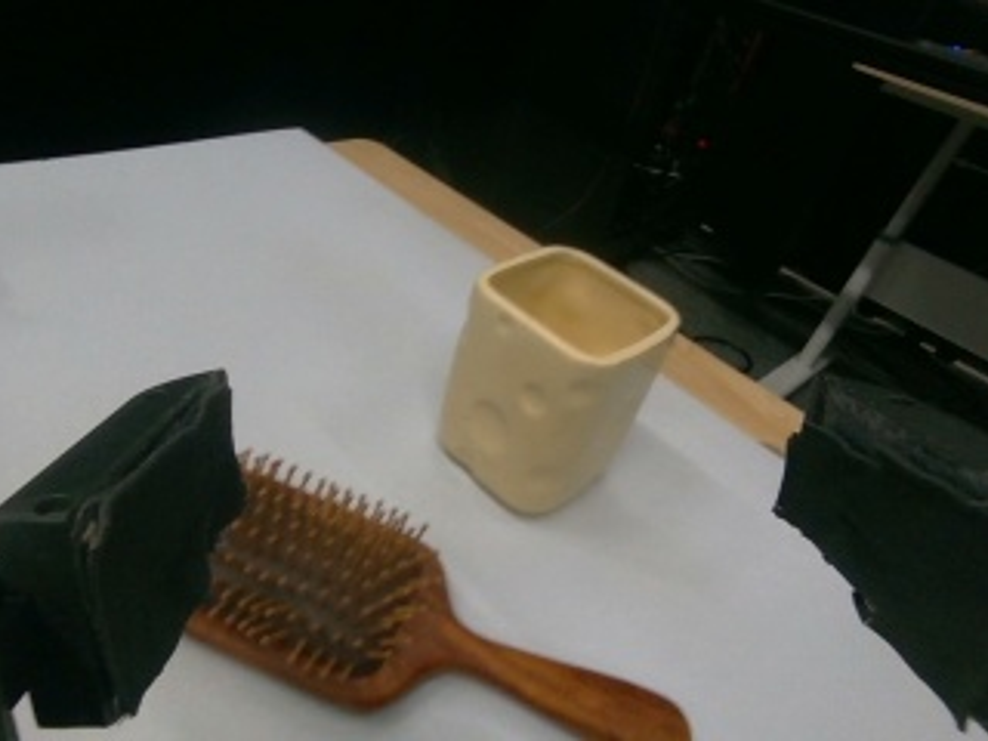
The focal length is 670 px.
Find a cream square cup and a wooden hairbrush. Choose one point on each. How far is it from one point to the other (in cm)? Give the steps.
Cream square cup: at (566, 353), depth: about 28.7 cm
Wooden hairbrush: at (328, 609), depth: about 26.5 cm
Gap across the image: about 14.1 cm
Depth gap = 28.7 - 26.5 = 2.2 cm
Distance = sqrt(gap across the image^2 + depth gap^2) = sqrt(14.1^2 + 2.2^2) = 14.3 cm
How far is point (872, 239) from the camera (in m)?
1.571
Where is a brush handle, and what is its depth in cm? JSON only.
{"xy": [600, 705], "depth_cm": 26.8}
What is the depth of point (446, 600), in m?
0.291
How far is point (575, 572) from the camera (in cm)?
33.5
